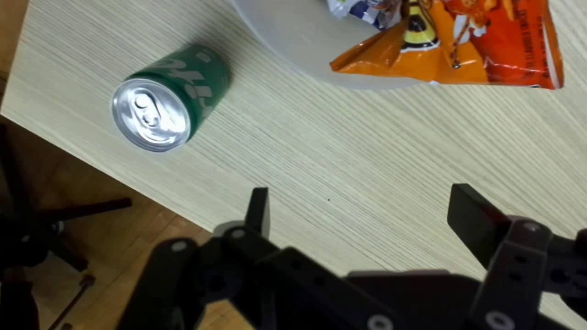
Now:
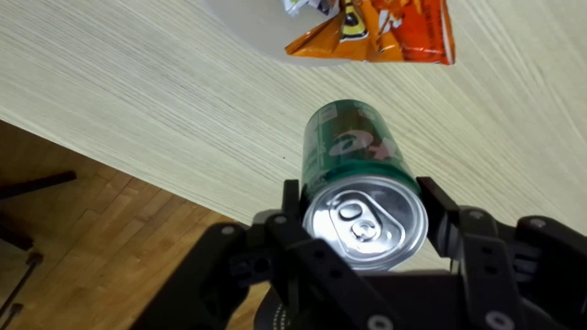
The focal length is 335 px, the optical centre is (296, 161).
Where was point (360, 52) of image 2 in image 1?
[428, 69]
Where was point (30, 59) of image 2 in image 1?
[76, 81]
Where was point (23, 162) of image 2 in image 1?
[88, 187]
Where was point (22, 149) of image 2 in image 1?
[89, 174]
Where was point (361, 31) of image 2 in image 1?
[430, 39]
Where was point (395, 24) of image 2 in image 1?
[477, 33]
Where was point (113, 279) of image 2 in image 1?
hidden
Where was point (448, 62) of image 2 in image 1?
[552, 86]
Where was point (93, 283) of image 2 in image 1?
hidden
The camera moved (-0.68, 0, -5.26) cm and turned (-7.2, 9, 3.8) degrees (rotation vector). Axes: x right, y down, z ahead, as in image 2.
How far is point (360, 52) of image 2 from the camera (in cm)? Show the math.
Same point in image 1: (428, 69)
Lens distortion: small
Corrected for the turn = (428, 69) rotated by (7.2, -9, -3.8) degrees = (367, 20)
Disparity in y = 20 − 52 = -32 px
Pixels from centre = 20 − 161 = -141 px
Depth = (focal length × move down − pixels from centre × move ahead) / disparity = (335 × 0 − (-141) × (-5.26)) / (-32) = (0 − 741.66) / (-32) = -741.66 / (-32) = 23.2 cm
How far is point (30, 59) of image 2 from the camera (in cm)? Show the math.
Same point in image 1: (76, 81)
Lens distortion: small
Corrected for the turn = (76, 81) rotated by (7.2, -9, -3.8) degrees = (-28, 40)
Disparity in x = -28 − 30 = -58 px
Pixels from centre = -28 − 296 = -324 px
Depth = (focal length × move right − pixels from centre × move ahead) / disparity = (335 × (-0.68) − (-324) × (-5.26)) / (-58) = (-227.8 − 1704.24) / (-58) = -1932.04 / (-58) = 33.3 cm
